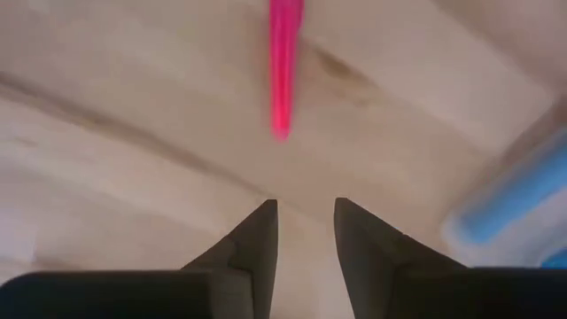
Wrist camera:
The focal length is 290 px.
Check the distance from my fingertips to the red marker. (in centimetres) Close to 7.1 cm.
